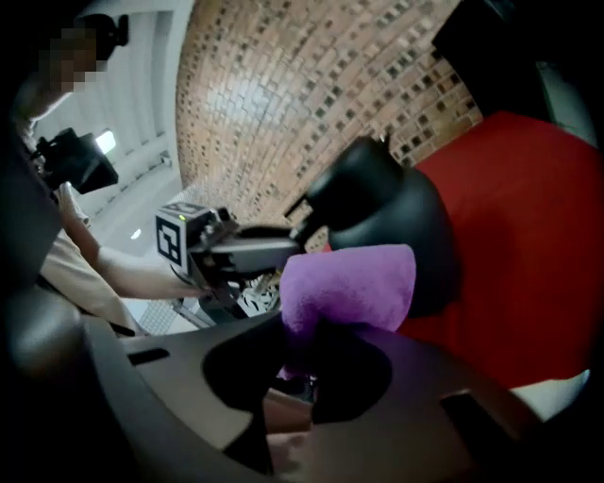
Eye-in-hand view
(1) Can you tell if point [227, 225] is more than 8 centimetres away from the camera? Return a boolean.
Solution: True
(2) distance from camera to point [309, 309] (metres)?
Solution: 0.092 metres
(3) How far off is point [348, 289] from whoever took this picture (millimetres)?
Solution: 91 millimetres
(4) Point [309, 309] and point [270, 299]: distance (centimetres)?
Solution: 233.2 centimetres
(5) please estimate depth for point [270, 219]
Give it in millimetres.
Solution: 1452 millimetres
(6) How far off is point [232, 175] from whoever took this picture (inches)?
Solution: 47.5 inches
